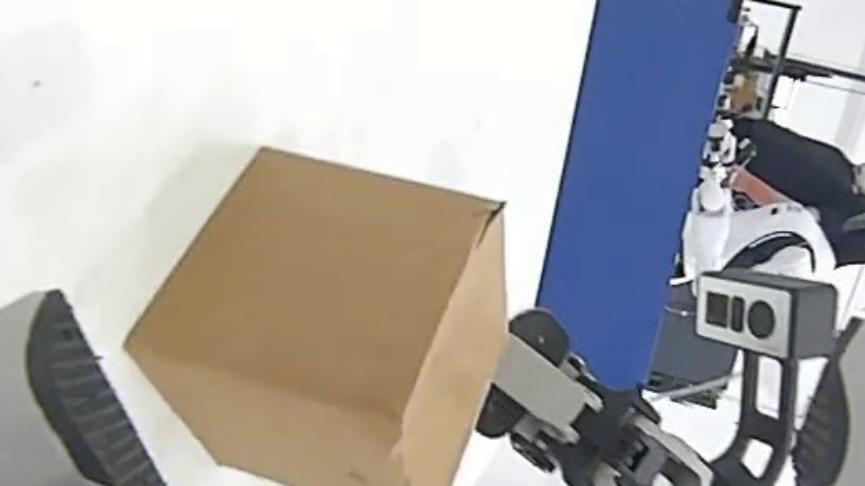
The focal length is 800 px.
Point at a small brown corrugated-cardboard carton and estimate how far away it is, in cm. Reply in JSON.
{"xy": [326, 333], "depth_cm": 21.3}
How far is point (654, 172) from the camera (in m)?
1.131
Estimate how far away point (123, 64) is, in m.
0.183
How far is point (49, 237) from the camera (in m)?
0.174
